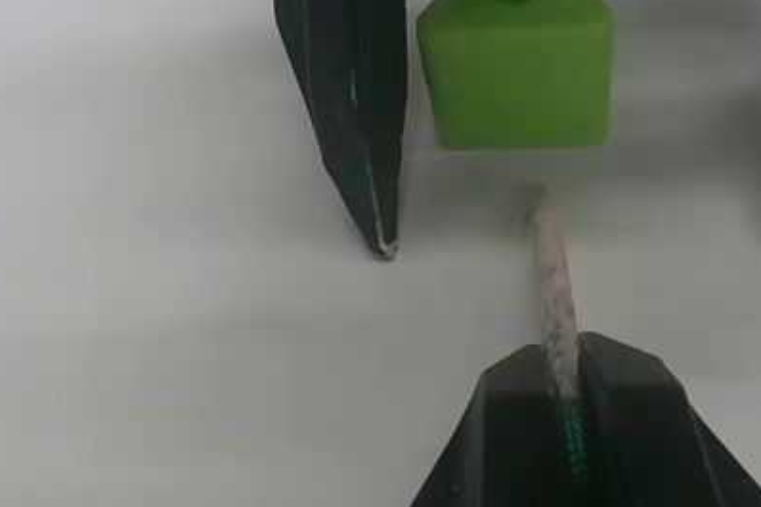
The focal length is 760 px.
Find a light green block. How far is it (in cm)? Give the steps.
Position in the image: (519, 37)
Endpoints: (417, 36), (612, 32)
Apparent size = sqrt((612 - 417)^2 + (36 - 32)^2) = 195 px
Real size: about 3.1 cm
Distance = focal length * real size / apparent size = 760 * 3.1 / 195 = 12.1 cm
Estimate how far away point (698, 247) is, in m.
0.120
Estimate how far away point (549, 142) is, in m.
0.133
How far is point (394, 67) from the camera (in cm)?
12.1
